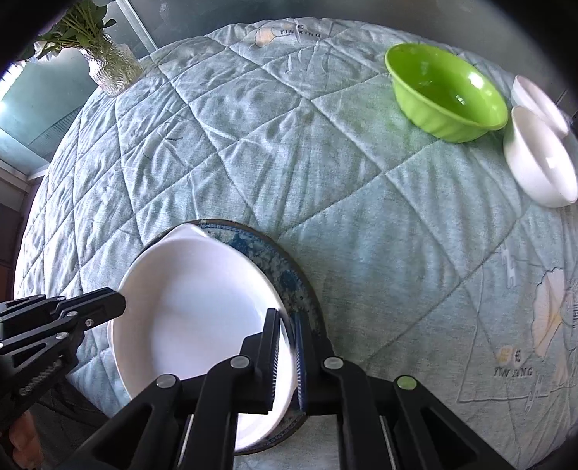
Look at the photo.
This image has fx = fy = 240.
[request] please estimate depth for the spot at column 202, row 144
A rough figure will do.
[reply] 21 cm
[request] please estimate depth for the spot at column 320, row 369
A rough figure will do.
[reply] 7 cm
[request] please estimate depth for the spot at column 441, row 387
A rough figure will do.
[reply] 12 cm
[request] please estimate depth for the spot at column 254, row 451
A rough figure will do.
[reply] 11 cm
[request] please estimate depth for the spot at column 259, row 429
A rough figure will do.
[reply] 10 cm
